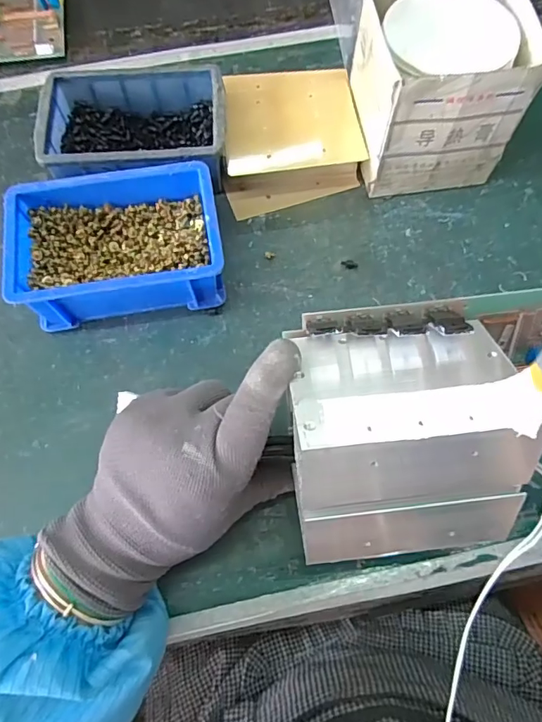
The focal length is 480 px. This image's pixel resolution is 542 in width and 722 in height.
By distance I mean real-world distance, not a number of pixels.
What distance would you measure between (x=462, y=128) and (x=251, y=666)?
48.9cm

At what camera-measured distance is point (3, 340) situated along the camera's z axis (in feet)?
1.187

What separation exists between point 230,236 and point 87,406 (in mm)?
175

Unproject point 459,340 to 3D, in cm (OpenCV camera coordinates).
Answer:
(10.1, -1.1, 25.5)

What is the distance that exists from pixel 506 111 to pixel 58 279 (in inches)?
13.45

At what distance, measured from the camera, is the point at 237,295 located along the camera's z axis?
1.223 ft

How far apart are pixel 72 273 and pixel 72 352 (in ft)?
0.191

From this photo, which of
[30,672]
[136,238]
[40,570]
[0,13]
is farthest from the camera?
[0,13]

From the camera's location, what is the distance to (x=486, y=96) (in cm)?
32.2

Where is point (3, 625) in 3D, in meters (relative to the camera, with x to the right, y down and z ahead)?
(-0.128, 0.127, 0.229)

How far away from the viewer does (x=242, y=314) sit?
1.207ft

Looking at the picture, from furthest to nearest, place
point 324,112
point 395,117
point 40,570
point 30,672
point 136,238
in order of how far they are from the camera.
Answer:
point 324,112, point 136,238, point 395,117, point 40,570, point 30,672

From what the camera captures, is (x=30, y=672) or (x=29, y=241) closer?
(x=30, y=672)

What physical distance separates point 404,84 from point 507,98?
8.0 centimetres

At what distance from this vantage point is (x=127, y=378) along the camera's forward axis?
13.70 inches

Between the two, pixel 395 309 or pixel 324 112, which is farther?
pixel 324 112

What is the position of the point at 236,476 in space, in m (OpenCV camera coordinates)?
(-0.017, 0.057, 0.238)

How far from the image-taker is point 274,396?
230 mm

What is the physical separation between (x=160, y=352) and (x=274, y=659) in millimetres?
314

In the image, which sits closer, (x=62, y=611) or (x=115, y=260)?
(x=62, y=611)

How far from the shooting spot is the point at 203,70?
39.1 cm

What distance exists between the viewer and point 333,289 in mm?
376

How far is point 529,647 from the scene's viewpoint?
0.439m
